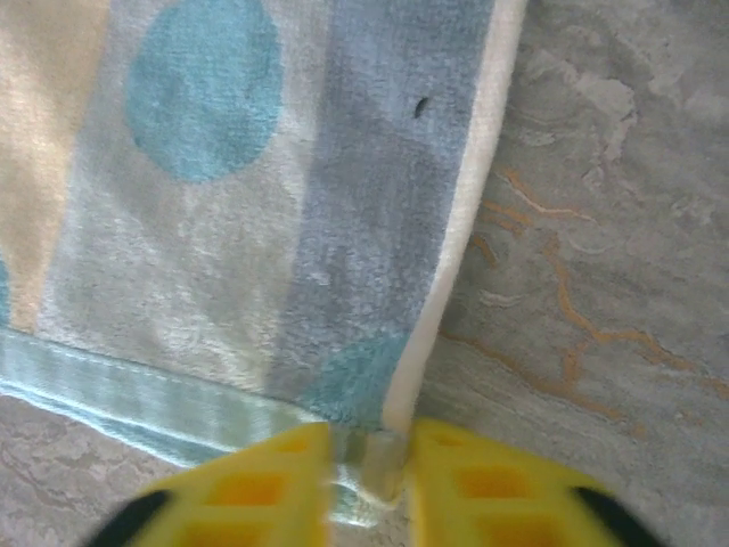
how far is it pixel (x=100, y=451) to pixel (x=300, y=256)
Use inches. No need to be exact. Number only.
3
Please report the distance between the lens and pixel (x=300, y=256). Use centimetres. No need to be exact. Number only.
10
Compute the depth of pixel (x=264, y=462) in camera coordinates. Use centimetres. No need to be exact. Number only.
7
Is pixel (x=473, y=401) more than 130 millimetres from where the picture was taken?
No
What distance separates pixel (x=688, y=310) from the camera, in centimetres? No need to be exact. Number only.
9
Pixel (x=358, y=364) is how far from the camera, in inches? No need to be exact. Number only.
4
